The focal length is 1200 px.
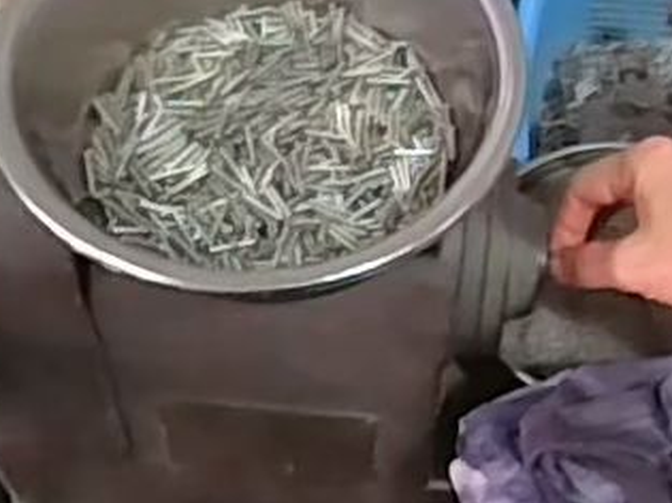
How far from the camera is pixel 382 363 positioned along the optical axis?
0.499 meters

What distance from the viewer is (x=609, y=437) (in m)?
0.451

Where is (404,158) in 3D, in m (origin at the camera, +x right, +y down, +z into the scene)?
(0.027, -0.035, 0.467)

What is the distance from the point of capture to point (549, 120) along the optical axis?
78.4 centimetres

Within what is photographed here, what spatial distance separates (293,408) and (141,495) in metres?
0.132

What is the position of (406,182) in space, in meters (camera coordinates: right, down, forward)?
(0.027, -0.026, 0.461)

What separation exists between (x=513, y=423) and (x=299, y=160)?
0.134m

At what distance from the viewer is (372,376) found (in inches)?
19.90

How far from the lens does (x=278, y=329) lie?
49.5 centimetres

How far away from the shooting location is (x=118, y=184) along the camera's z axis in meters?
0.466

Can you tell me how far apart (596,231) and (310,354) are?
0.437 feet

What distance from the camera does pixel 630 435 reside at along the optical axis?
45.2 centimetres

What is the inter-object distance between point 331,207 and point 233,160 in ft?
0.138

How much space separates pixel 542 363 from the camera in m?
0.556

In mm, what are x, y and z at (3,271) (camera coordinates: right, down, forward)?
(-132, 9, 502)

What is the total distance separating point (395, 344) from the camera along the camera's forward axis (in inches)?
19.29
